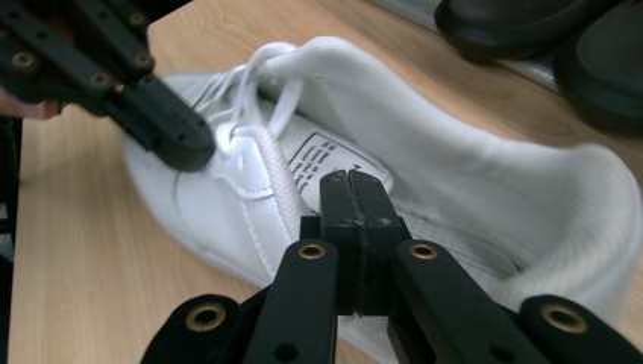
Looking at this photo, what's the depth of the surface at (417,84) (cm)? 24.0
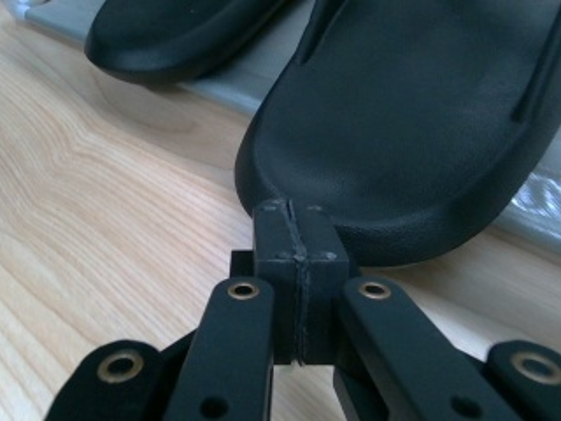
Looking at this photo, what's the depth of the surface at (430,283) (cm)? 13.4
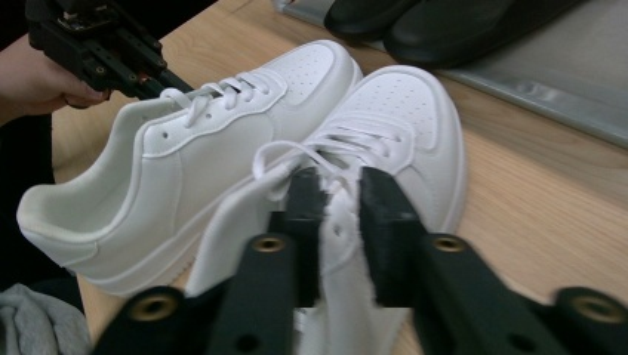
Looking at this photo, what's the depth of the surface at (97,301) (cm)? 26.1
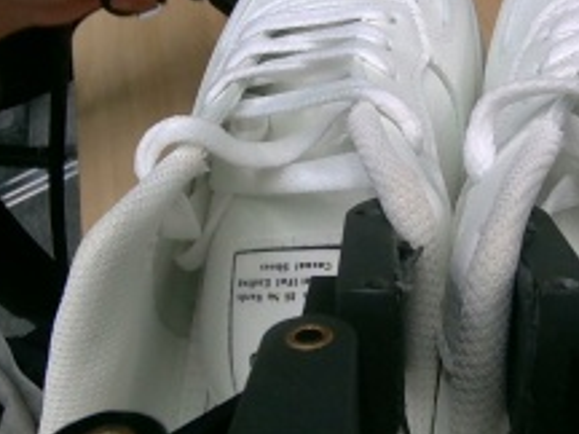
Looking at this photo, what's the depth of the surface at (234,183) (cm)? 14.4
